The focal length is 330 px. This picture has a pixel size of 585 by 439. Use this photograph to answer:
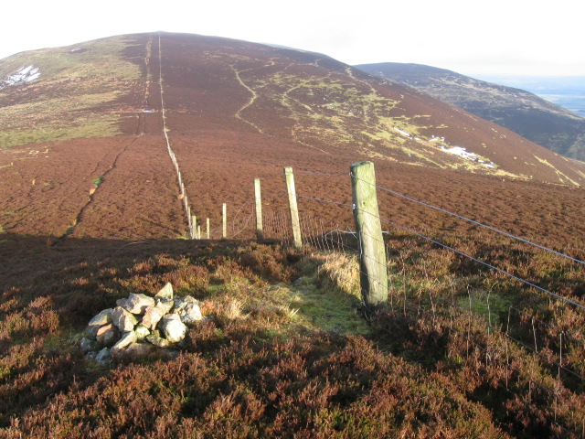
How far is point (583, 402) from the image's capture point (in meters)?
3.04

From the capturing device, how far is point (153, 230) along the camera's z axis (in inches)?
803

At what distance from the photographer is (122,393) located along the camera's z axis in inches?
126

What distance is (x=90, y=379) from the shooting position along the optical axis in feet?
11.6

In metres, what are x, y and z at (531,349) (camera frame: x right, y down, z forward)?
(2.84, 1.55, 3.87)

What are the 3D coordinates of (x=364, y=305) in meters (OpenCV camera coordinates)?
(1.10, 1.33, 5.01)

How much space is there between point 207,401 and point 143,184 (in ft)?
99.0

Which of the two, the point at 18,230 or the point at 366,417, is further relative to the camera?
the point at 18,230

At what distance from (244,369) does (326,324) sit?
1708 millimetres

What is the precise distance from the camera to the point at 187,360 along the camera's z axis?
363 centimetres

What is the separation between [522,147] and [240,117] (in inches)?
2680

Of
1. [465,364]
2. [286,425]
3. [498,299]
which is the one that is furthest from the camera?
[498,299]

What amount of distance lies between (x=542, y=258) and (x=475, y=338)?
388cm

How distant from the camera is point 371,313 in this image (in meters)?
4.88

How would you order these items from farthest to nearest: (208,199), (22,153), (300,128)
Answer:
(300,128) → (22,153) → (208,199)

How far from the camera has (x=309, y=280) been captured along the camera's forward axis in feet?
20.7

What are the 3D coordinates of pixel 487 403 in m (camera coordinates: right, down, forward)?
(1.90, 1.80, 3.18)

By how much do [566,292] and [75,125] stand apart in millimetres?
67896

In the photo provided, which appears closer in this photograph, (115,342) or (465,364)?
(465,364)

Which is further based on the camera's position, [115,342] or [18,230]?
[18,230]

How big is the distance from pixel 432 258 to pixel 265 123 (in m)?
62.3

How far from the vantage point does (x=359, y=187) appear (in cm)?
482

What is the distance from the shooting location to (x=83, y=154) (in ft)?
129
